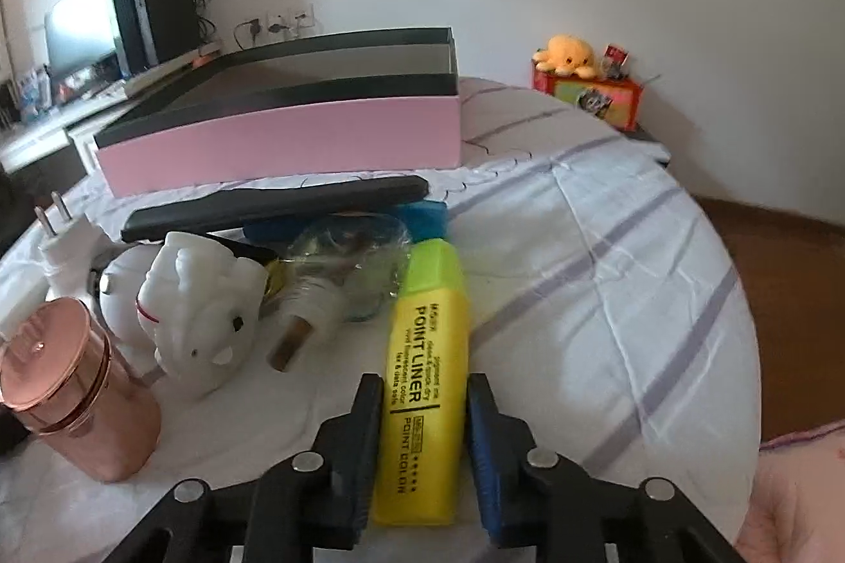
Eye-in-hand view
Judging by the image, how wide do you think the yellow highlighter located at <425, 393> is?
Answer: 2.3 cm
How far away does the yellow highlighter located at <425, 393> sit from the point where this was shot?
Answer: 10.6 cm
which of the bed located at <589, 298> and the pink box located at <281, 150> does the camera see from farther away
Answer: The pink box
